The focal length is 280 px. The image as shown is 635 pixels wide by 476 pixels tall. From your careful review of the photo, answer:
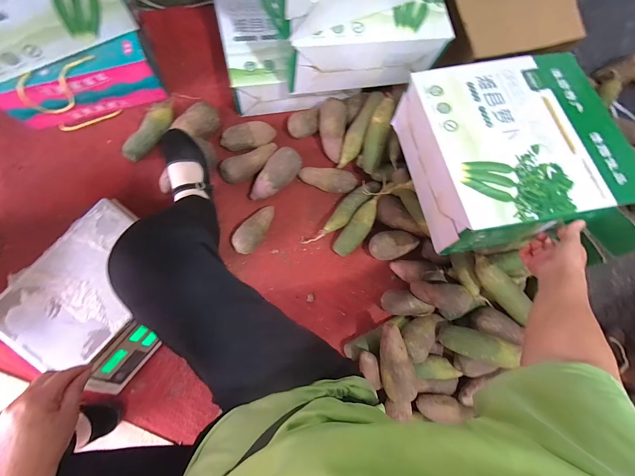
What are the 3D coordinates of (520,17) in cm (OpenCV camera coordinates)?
(55.8, -60.7, 77.0)

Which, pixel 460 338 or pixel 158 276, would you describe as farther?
pixel 460 338

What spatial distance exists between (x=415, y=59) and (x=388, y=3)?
0.414ft

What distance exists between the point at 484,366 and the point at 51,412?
739 mm

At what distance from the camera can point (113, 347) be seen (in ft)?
1.987

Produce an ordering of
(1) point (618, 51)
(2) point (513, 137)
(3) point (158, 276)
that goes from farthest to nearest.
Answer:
(1) point (618, 51)
(2) point (513, 137)
(3) point (158, 276)

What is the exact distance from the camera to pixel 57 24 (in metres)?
0.566

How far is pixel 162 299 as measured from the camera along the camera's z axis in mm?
335

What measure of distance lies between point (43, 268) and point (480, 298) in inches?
38.49

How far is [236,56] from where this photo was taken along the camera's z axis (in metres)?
0.673

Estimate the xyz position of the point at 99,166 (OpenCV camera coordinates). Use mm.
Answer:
(-568, -186, 727)

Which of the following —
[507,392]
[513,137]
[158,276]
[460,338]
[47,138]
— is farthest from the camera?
[47,138]

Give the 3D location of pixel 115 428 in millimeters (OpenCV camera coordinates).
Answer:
(-467, 440, 648)

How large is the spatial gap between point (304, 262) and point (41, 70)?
72.7 centimetres

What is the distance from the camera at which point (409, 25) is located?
58.7 centimetres

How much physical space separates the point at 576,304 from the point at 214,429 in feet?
1.695

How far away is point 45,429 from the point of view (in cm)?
31.0

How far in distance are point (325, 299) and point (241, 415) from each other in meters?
0.429

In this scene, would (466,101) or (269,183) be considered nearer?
(466,101)

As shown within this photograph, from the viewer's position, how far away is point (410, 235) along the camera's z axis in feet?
2.489

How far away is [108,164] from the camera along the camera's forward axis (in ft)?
2.364

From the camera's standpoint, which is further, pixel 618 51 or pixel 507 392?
pixel 618 51

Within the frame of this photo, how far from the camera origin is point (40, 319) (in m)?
0.574
